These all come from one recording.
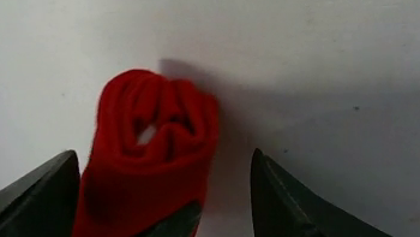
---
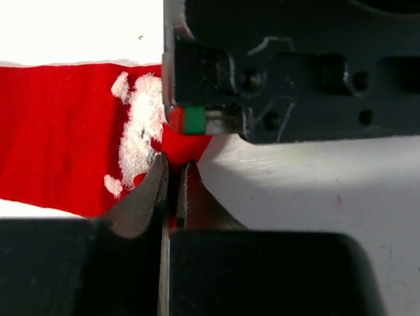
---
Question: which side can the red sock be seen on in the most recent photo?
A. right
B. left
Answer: B. left

